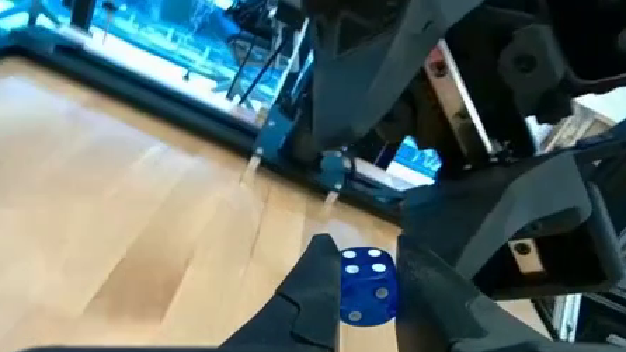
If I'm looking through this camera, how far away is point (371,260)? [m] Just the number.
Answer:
0.099
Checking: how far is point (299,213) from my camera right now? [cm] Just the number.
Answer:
53.4
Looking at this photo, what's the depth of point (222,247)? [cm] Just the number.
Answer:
41.3
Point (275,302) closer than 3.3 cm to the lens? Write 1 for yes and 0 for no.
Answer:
0
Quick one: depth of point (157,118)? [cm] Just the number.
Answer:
57.8
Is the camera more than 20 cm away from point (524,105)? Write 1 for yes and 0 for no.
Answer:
0
